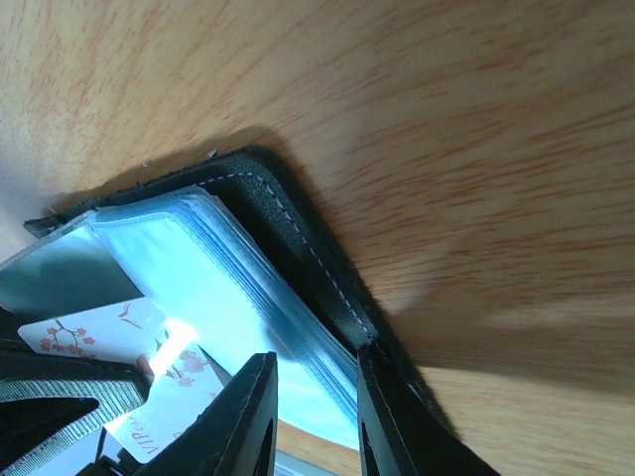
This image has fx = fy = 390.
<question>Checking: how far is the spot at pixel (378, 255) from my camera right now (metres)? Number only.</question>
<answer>0.070</answer>
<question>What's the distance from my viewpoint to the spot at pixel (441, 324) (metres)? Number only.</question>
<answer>0.076</answer>
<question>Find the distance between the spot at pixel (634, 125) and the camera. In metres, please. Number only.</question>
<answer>0.038</answer>
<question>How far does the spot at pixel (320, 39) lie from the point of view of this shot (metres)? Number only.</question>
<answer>0.047</answer>
